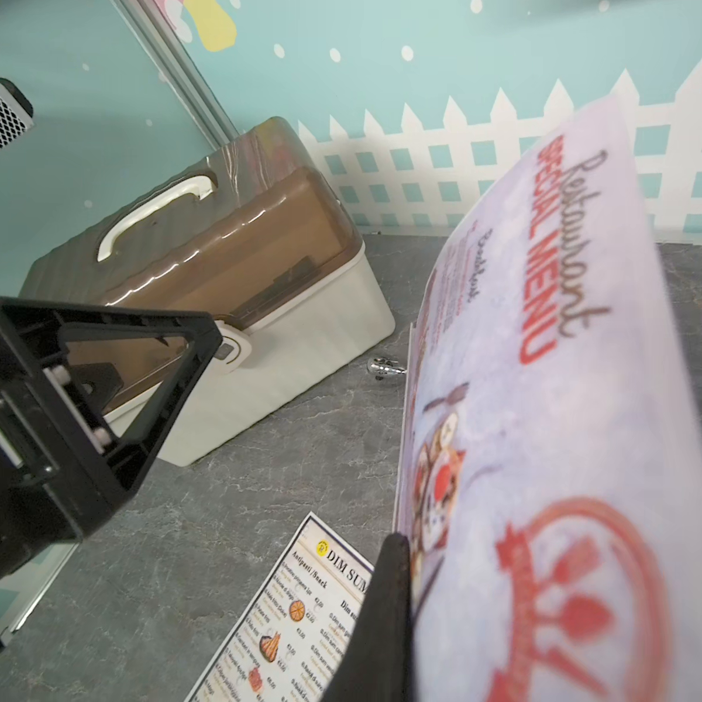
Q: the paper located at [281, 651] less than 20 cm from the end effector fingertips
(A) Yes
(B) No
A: (B)
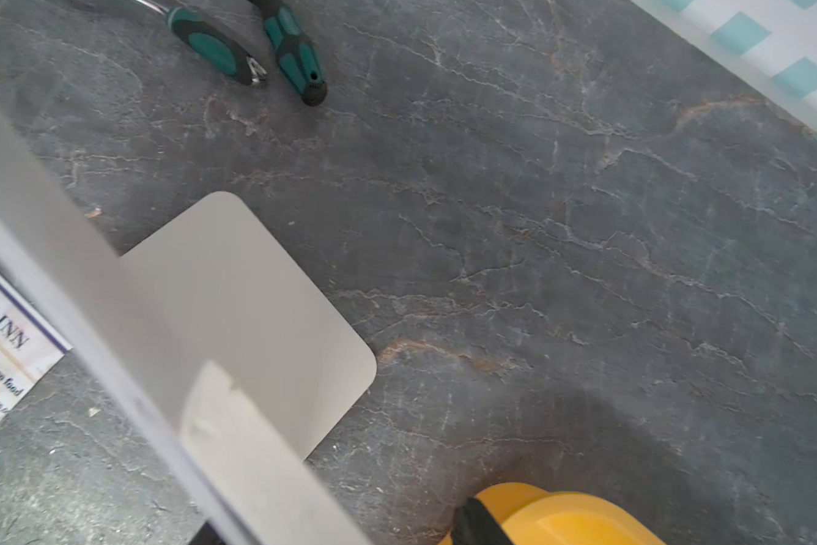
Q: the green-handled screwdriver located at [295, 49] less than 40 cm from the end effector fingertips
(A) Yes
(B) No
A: (A)
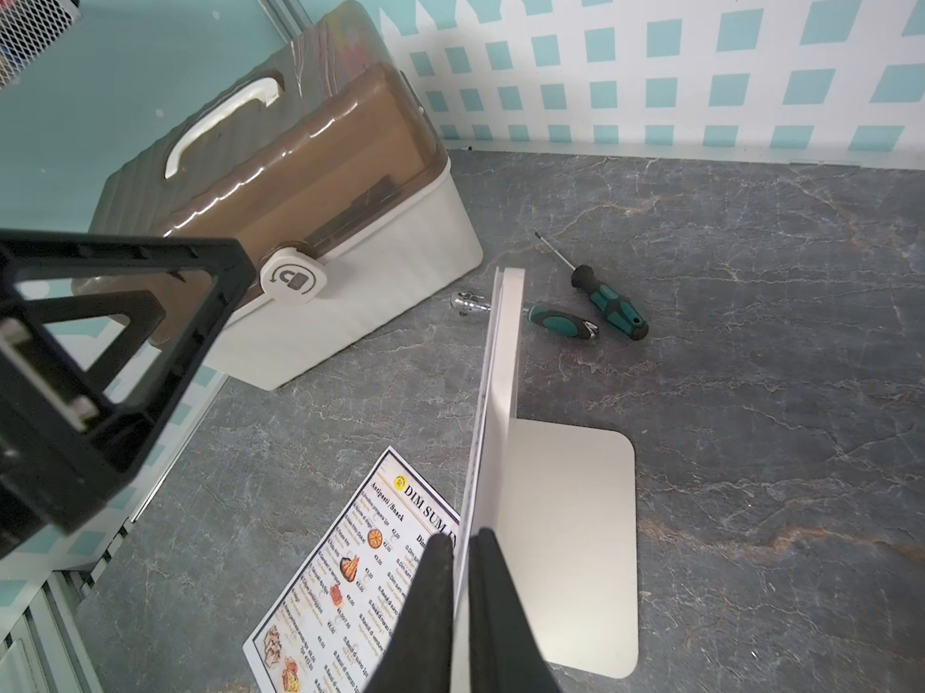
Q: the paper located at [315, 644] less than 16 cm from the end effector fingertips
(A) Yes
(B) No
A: (B)
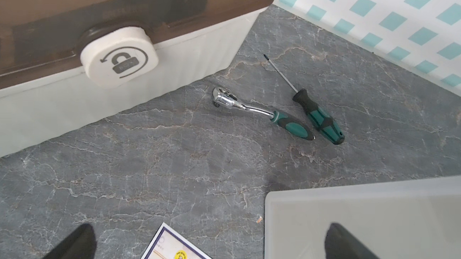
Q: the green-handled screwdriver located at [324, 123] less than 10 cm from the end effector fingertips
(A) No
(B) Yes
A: (A)
